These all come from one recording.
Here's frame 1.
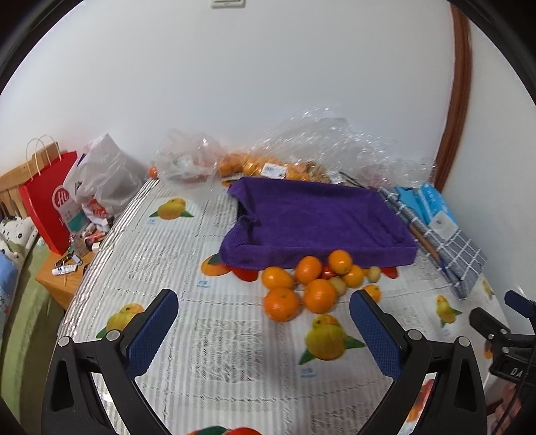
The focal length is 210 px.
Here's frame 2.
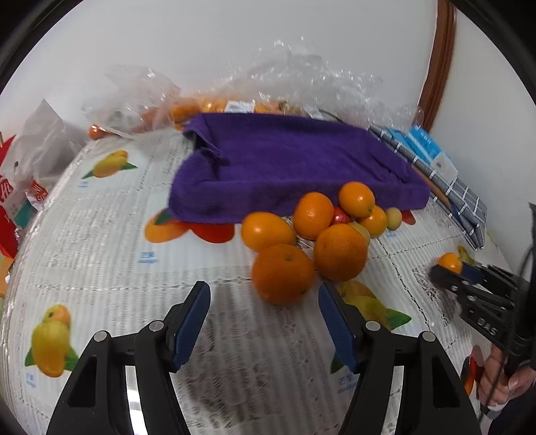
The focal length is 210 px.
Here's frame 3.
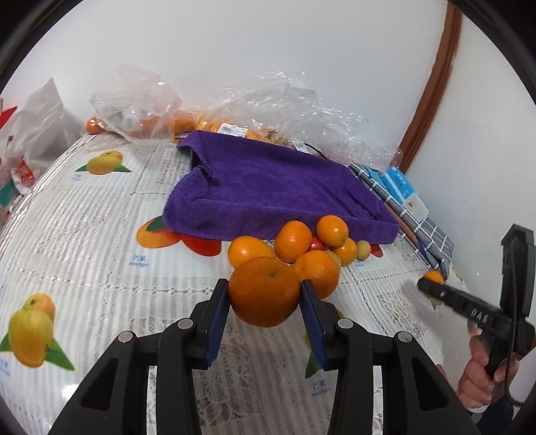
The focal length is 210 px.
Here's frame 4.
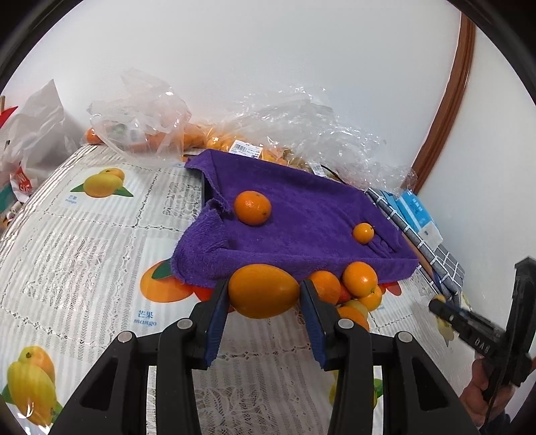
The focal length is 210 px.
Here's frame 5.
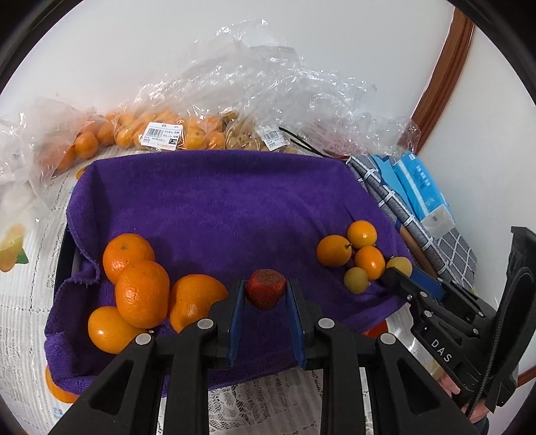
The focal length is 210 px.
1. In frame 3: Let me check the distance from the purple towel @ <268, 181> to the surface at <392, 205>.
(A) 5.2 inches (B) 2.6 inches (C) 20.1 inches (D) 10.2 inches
D
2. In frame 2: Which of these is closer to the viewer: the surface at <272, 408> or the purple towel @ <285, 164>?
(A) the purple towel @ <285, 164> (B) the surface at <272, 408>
B
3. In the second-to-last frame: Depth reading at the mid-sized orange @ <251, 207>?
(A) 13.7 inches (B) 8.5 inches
B
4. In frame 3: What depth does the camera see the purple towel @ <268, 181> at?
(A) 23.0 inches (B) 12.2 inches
B
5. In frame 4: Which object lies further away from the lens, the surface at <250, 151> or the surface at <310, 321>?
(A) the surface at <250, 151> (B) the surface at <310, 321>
A
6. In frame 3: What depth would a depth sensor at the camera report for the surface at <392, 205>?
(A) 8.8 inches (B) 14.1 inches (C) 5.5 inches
B
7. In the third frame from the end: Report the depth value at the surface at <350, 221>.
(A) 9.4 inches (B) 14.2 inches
A
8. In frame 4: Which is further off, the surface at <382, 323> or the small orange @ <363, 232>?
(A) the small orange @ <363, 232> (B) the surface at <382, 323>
A
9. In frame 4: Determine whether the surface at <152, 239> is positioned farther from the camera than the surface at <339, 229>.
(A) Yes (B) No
B
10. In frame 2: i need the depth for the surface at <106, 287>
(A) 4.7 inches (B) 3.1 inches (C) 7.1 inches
A
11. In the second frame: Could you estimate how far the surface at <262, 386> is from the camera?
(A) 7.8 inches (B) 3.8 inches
B
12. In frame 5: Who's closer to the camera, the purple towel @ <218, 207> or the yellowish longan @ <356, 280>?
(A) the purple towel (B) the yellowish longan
B
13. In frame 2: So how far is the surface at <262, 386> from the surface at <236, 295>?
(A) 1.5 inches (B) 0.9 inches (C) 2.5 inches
C
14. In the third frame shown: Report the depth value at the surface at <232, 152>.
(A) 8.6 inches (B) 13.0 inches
B
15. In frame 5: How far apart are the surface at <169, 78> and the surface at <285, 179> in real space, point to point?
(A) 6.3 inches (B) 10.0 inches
B
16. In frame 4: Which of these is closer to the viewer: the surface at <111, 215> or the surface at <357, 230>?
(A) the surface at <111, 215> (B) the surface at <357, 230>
A
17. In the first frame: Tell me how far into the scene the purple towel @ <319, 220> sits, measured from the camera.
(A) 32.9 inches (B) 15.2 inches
B
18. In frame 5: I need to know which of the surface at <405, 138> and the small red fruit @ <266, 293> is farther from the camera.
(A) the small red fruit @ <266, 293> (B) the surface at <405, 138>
B
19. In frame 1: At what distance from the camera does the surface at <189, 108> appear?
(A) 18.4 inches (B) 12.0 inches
A
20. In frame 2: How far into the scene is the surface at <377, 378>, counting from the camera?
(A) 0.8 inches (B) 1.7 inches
B
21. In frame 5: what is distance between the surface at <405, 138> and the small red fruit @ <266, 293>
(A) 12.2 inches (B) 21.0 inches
B
